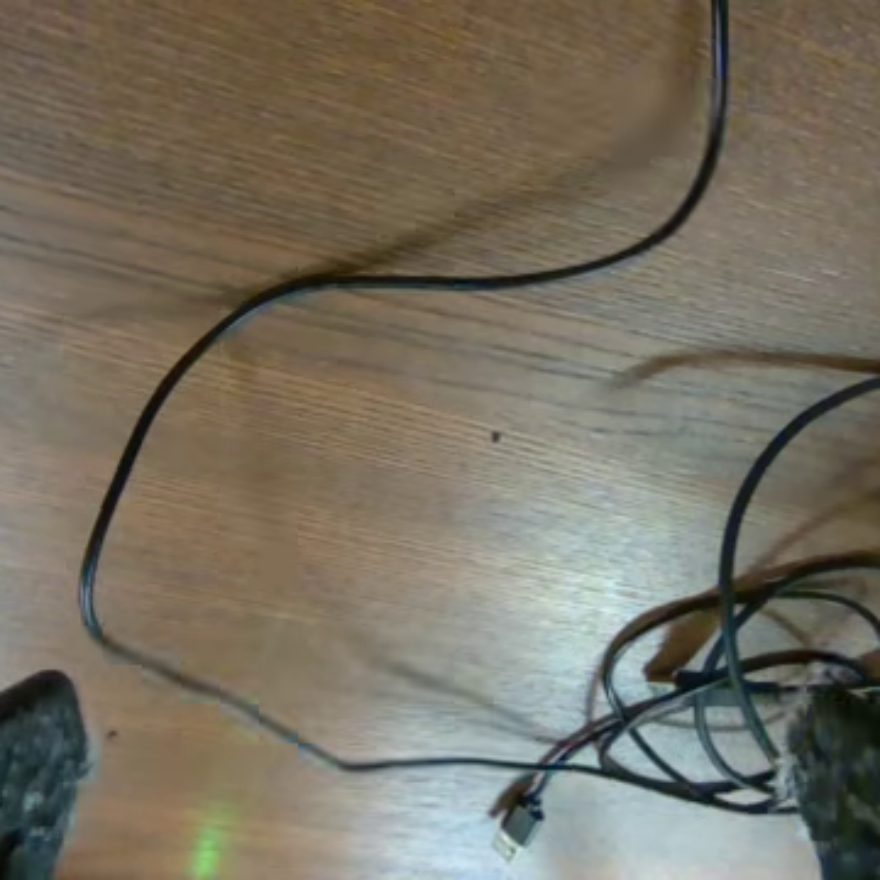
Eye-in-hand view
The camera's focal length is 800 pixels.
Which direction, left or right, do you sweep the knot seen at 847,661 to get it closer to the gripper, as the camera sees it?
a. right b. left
b
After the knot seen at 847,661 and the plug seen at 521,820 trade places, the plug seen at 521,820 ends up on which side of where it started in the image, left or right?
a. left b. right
b
